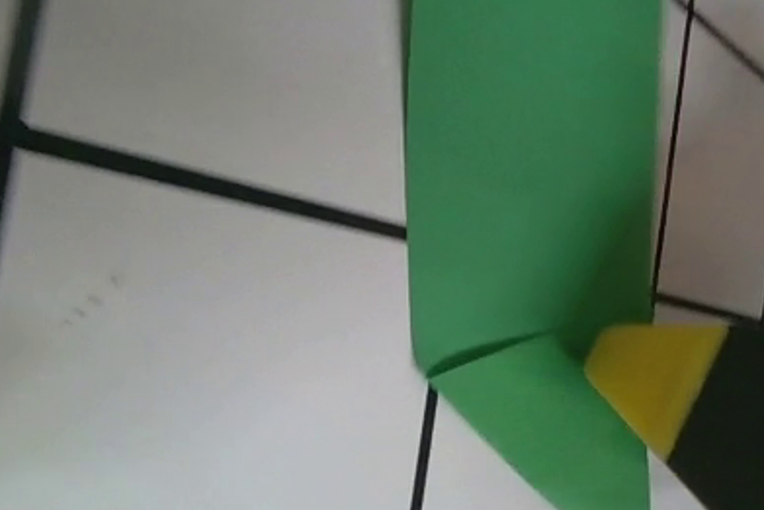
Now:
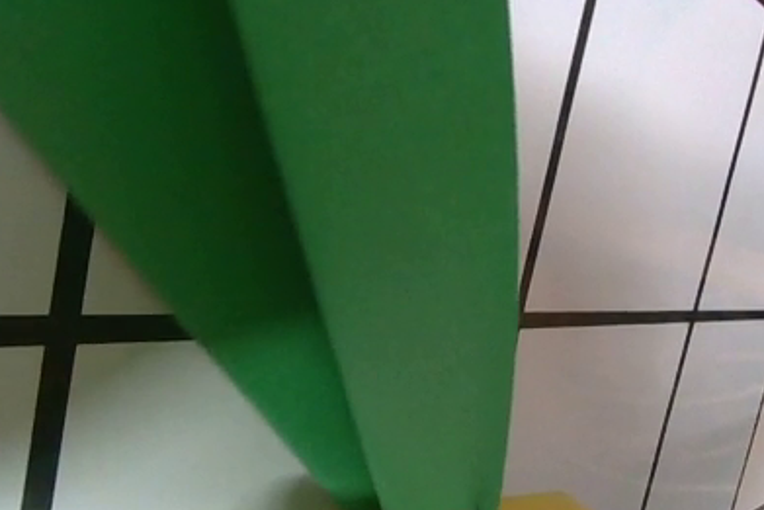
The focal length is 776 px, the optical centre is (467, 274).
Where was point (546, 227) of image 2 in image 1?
[665, 234]
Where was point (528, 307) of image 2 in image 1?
[659, 288]
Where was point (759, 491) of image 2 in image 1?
out of view
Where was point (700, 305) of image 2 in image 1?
out of view
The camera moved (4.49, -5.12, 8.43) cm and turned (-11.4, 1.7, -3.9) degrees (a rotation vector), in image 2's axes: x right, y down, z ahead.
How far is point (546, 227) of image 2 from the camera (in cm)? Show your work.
Same point in image 1: (665, 234)
Lens distortion: small
Corrected for the turn = (665, 234) rotated by (11.4, -1.7, 3.9) degrees = (654, 90)
Parallax in y = 90 − 227 = -137 px
Pixels from centre = 90 − 274 = -184 px
Depth = (focal length × move down − pixels from centre × move ahead) / parallax = (776 × (-5.12) − (-184) × 8.43) / (-137) = (-3973.12 − (-1551.12)) / (-137) = -2422 / (-137) = 17.7 cm
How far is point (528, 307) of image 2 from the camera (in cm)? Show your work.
Same point in image 1: (659, 288)
Lens distortion: small
Corrected for the turn = (659, 288) rotated by (11.4, -1.7, 3.9) degrees = (641, 145)
Parallax in y = 145 − 307 = -162 px
Pixels from centre = 145 − 274 = -129 px
Depth = (focal length × move down − pixels from centre × move ahead) / parallax = (776 × (-5.12) − (-129) × 8.43) / (-162) = (-3973.12 − (-1087.47)) / (-162) = -2885.65 / (-162) = 17.8 cm
